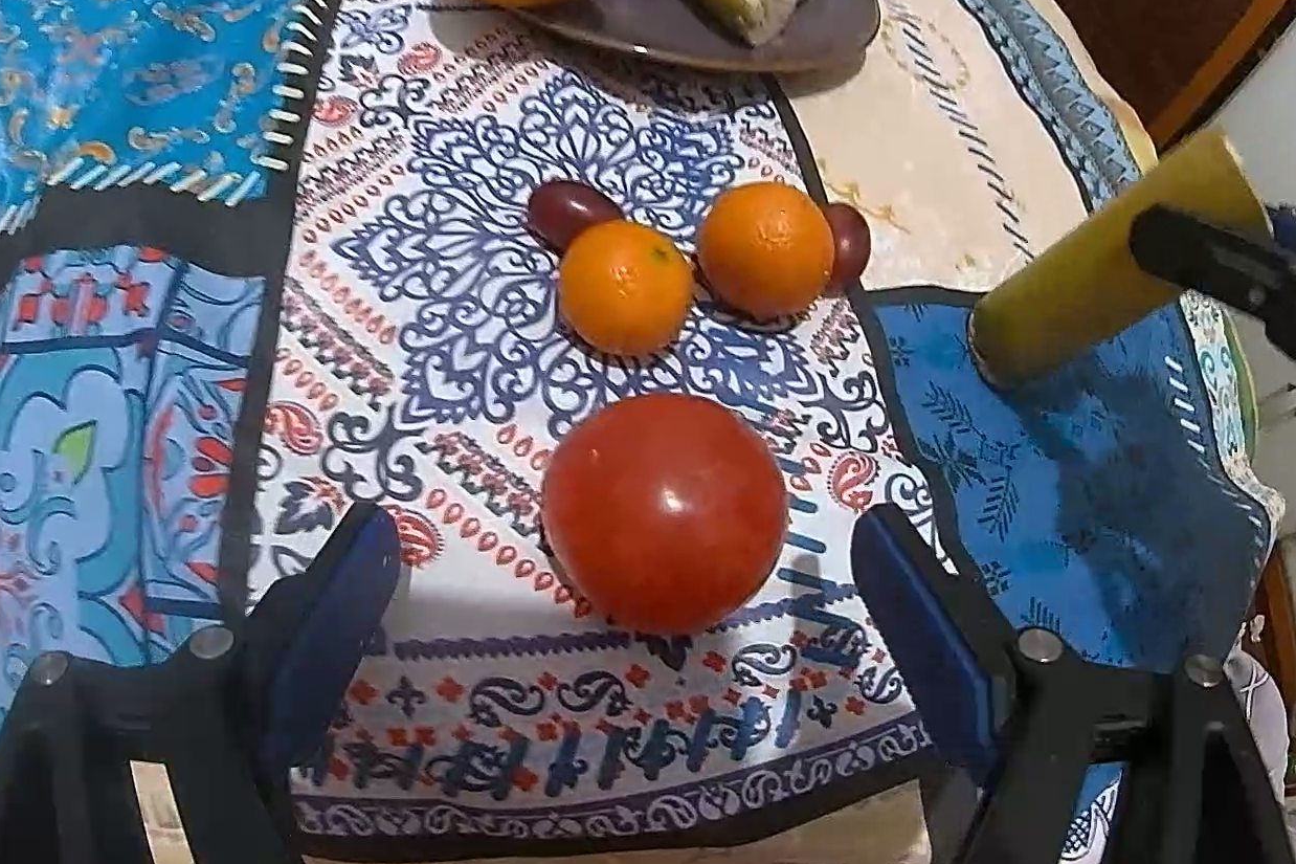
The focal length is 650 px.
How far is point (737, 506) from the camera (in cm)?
10.9
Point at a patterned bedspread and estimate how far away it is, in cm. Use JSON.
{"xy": [135, 8], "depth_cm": 18.8}
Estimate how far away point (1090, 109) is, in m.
0.296
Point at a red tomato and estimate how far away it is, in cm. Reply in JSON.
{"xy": [666, 511], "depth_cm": 10.5}
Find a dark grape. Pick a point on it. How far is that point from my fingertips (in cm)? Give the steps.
Where the fingertips would meet: pixel (626, 504), depth ~ 13.1 cm
Dark grape: pixel (570, 213), depth ~ 17.0 cm
Ahead = object depth - fingertip depth = 17.0 - 13.1 = 3.9 cm
Right of the fingertips ~ -1.5 cm
Down from the fingertips ~ -6.8 cm
Total distance = sqrt(ahead**2 + right**2 + down**2) = sqrt(3.9**2 + (-1.5)**2 + (-6.8)**2) = 8.0 cm
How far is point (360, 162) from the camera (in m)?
0.182
